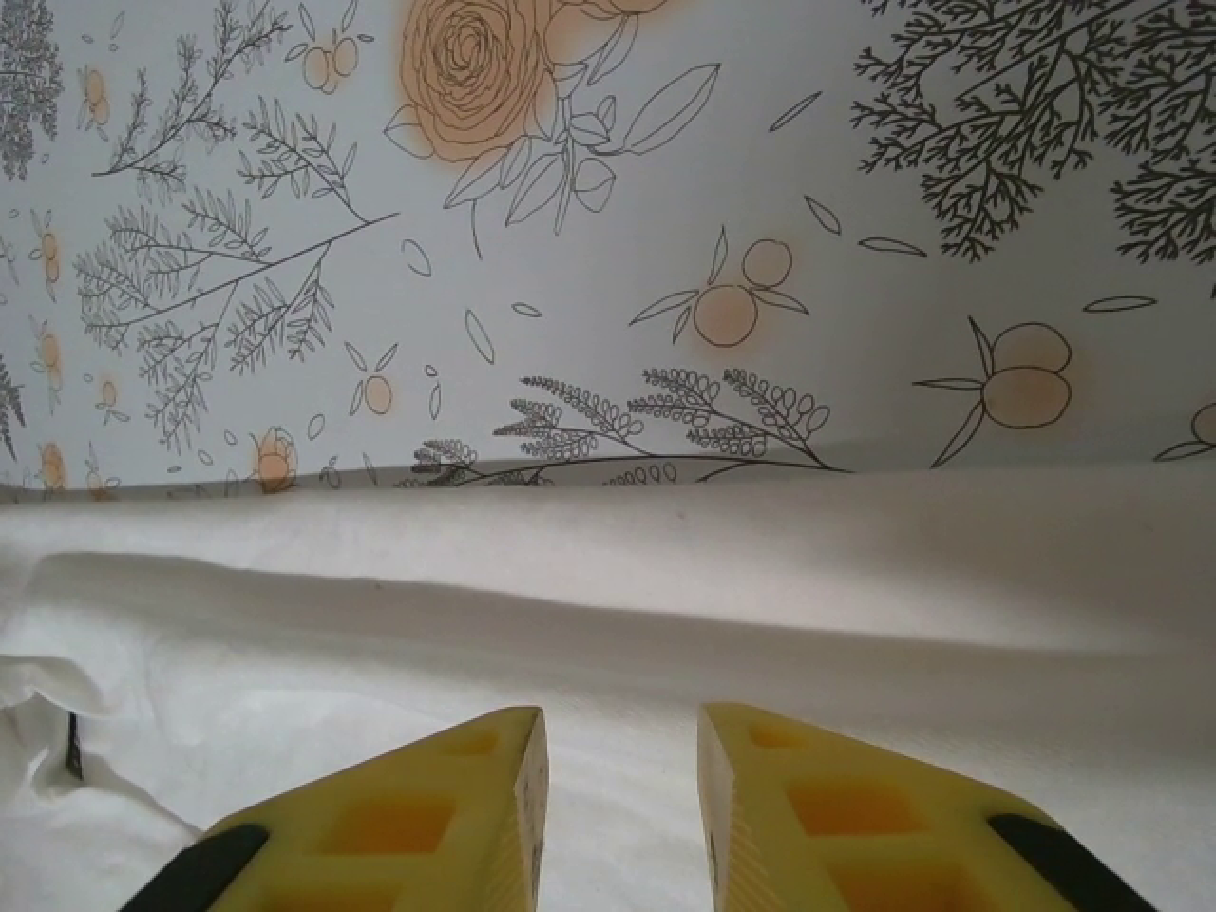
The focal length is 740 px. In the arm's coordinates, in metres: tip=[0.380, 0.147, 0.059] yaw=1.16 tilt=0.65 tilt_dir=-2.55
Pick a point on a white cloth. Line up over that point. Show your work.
White cloth: pixel (1007, 627)
Where the gripper would land: (759, 631)
Gap right in the image ≈ 0.038 m
Gap up in the image ≈ 0.007 m
Image right, in the arm's axes = (cos(yaw), sin(yaw)) = (cos(1.16), sin(1.16)) = (0.399, 0.917)
Image up, in the arm's axes = (-sin(yaw), cos(yaw)) = (-0.917, 0.399)
Move = gap right * image right + gap up * image up = 0.038 * (0.399, 0.917) + 0.007 * (-0.917, 0.399) = (0.009, 0.038) m
Goal = tip + move = (0.380, 0.147) + (0.009, 0.038) = (0.389, 0.185) m
Distance to move = sqrt(0.009^2 + 0.038^2) = 0.039 m
Lined up before the move (within 0.02 m)? 0.039 >= 0.02, so no
